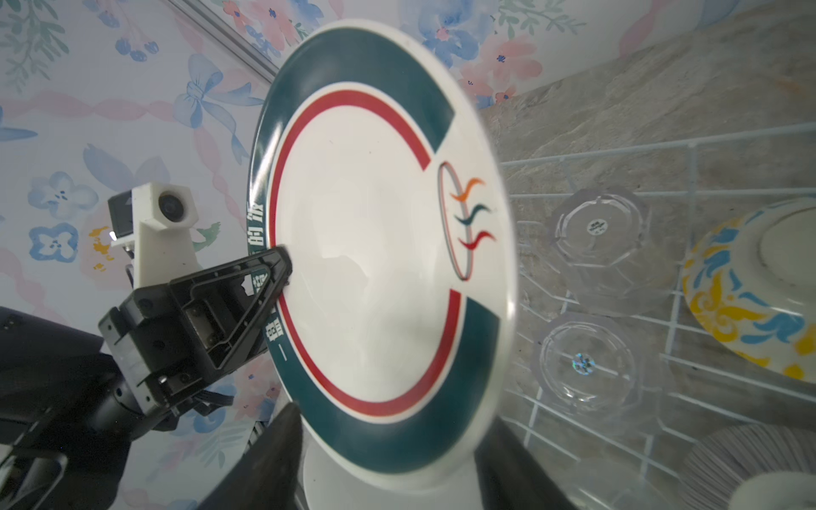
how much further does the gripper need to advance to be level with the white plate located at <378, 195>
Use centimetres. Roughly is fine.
6 cm
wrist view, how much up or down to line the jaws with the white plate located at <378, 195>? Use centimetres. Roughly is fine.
up by 5 cm
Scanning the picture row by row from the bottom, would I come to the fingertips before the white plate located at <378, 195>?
yes
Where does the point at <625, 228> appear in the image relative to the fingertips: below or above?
above
